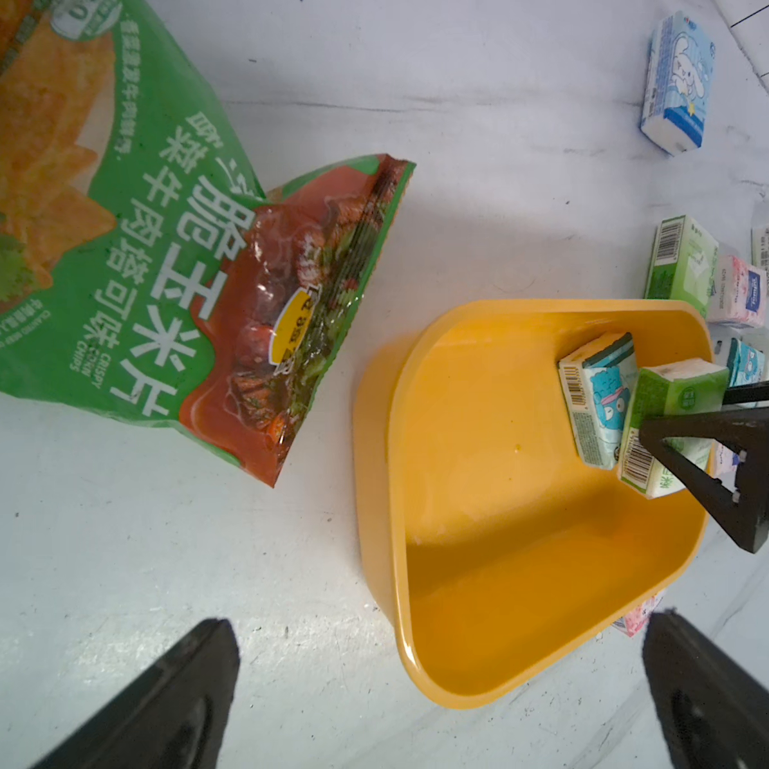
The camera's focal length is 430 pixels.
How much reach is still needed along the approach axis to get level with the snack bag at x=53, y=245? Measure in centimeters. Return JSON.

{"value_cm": 5.9}

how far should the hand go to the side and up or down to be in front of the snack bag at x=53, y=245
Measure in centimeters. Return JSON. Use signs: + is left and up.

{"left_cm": 10.2, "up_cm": 6.7}

